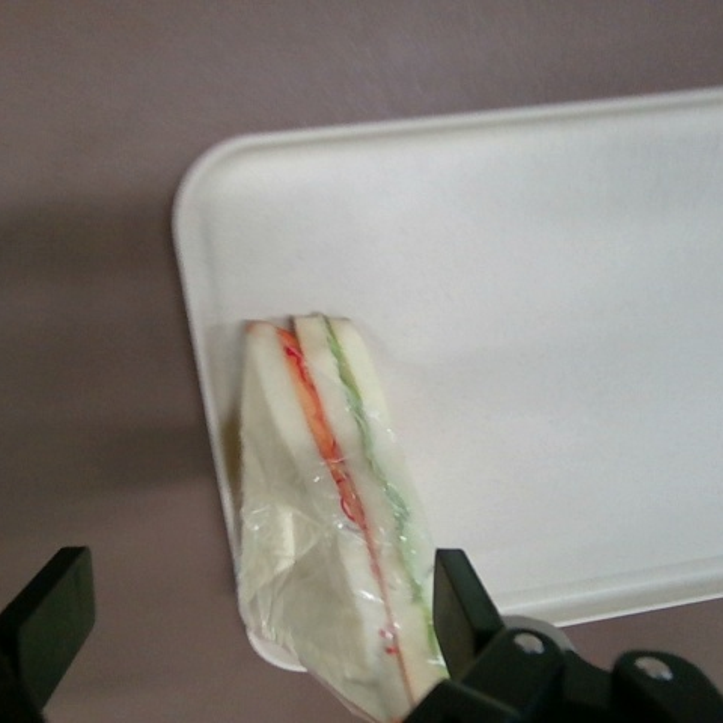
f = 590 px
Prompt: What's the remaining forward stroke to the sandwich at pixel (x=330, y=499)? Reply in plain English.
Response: In the gripper's forward direction, the gap from the tips to the sandwich at pixel (x=330, y=499) measures 5 centimeters.

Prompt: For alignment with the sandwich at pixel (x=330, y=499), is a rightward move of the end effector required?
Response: Yes.

